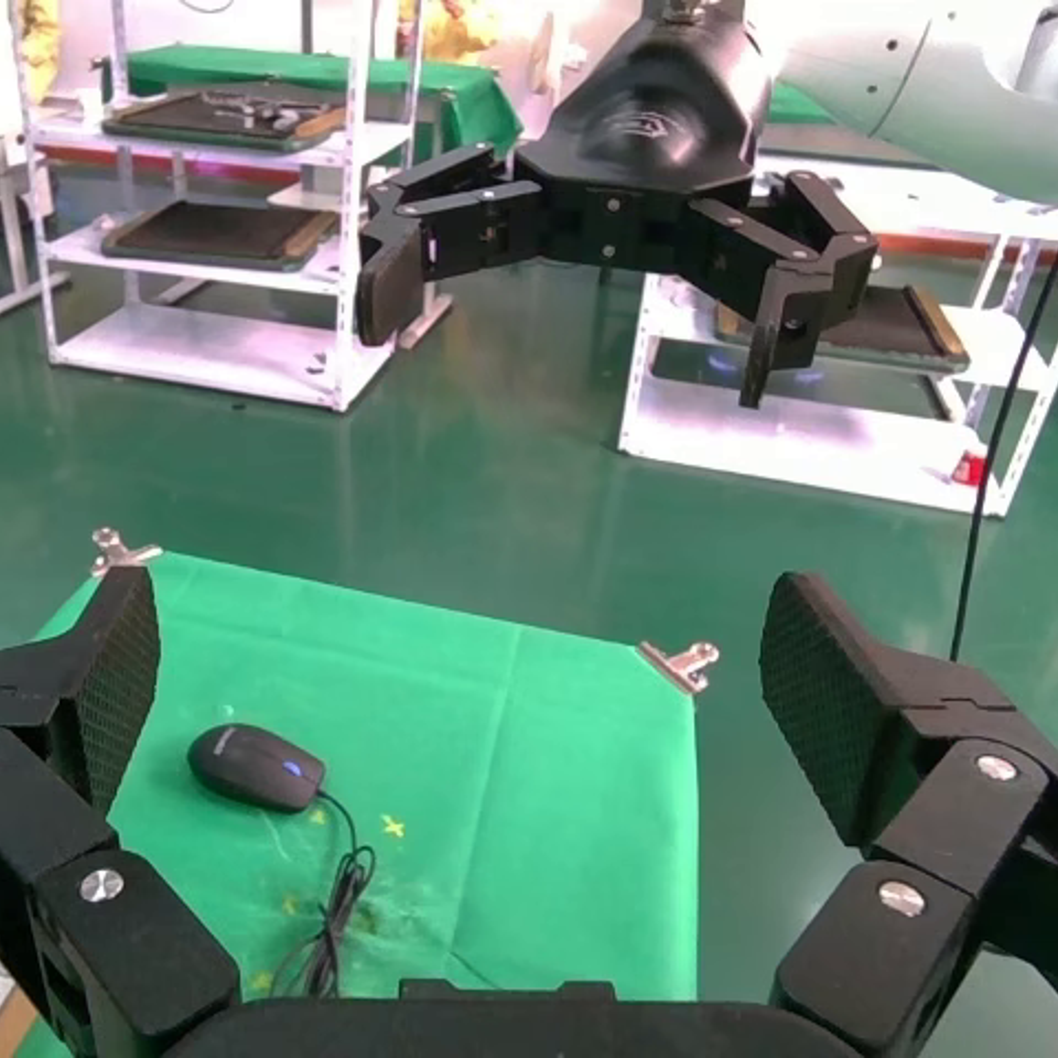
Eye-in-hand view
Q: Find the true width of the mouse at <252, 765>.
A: ~5cm.
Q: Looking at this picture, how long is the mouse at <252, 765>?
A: ~10cm.
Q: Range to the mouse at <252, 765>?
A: ~68cm.
